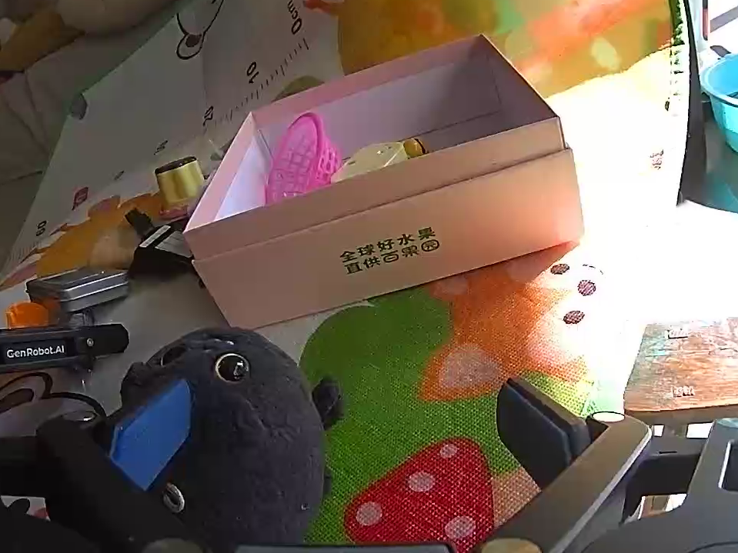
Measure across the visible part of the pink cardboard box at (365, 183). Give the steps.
Actual span ≈ 19.6 cm
Edge pixels: (183, 235), (561, 128)
Span in pixels = √((561 - 183)² + (235 - 128)²) = 393 px
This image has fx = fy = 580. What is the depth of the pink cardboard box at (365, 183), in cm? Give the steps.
Depth = focal length · actual span / span in pixels = 580 · 19.6 / 393 = 28.9 cm
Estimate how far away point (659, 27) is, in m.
0.374
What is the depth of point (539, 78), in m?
0.439
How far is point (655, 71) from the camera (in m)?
0.358
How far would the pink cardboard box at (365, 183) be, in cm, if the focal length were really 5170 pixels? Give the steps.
Depth = focal length · actual span / span in pixels = 5170 · 19.6 / 393 = 257.8 cm
